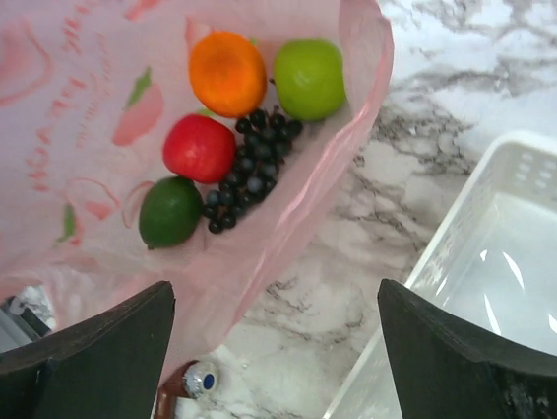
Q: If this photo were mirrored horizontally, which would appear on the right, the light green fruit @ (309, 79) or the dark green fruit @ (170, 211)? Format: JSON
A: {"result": "the dark green fruit"}
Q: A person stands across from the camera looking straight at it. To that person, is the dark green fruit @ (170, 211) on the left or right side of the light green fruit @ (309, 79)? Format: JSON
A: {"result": "right"}
